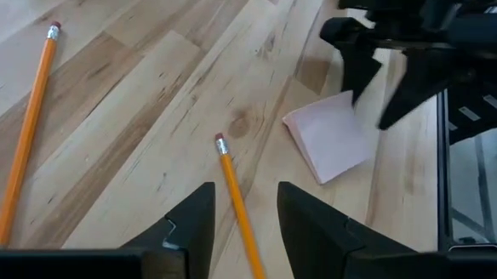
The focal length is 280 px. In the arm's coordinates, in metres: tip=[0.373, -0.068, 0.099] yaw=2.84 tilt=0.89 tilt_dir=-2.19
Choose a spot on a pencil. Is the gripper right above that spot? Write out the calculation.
Pencil: at (2, 230)
Going straight down, the gripper lands at: (185, 241)
Gap right in the picture ≈ -0.115 m
Gap up in the picture ≈ -0.001 m
Picture right, in the arm's axes = (cos(yaw), sin(yaw)) = (cos(2.84), sin(2.84)) = (-0.955, 0.297)
Picture up, in the arm's axes = (-sin(yaw), cos(yaw)) = (-0.297, -0.955)
Move = gap right × picture right + gap up × picture up = -0.115 × (-0.955, 0.297) + (-0.001) × (-0.297, -0.955) = (0.110, -0.033) m
Target = tip + move = (0.373, -0.068) + (0.110, -0.033) = (0.483, -0.101) m
Length of the move = √(0.110² + (-0.033)²) = 0.115 m
Lined up (within 0.02 m)? 0.115 ≥ 0.02, so no
